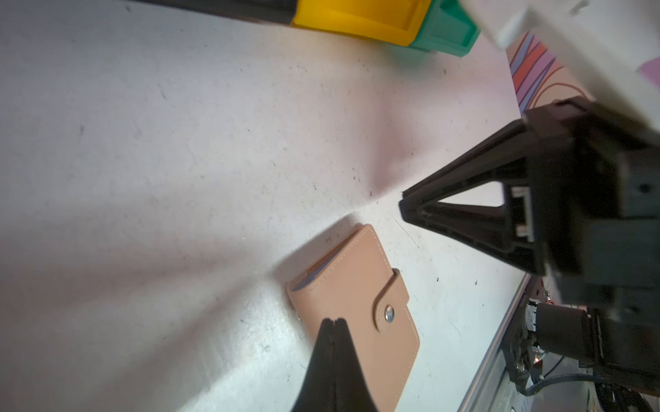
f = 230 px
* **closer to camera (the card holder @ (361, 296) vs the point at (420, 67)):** The card holder @ (361, 296)
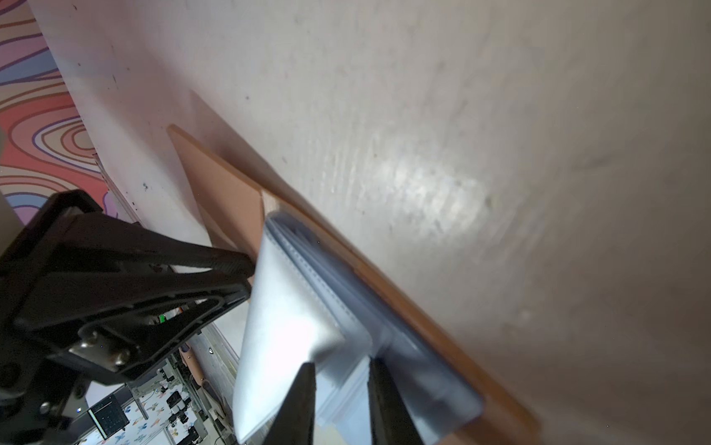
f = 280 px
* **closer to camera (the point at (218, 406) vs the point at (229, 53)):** The point at (229, 53)
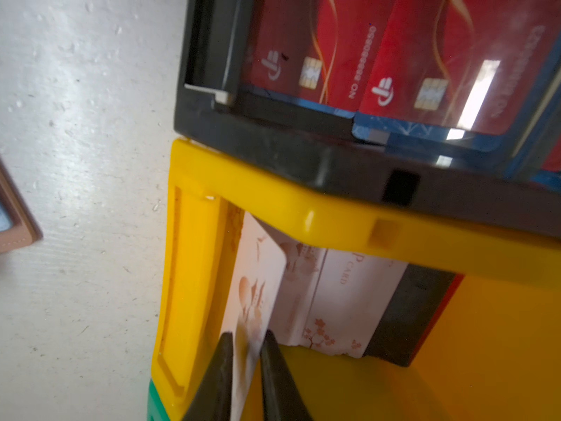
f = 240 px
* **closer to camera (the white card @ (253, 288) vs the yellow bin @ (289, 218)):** The yellow bin
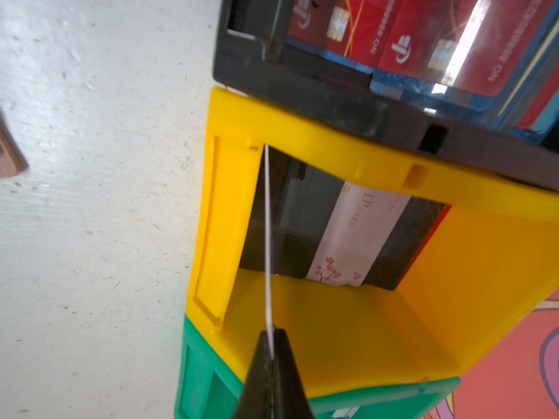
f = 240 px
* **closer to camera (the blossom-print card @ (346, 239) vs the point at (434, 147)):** The point at (434, 147)
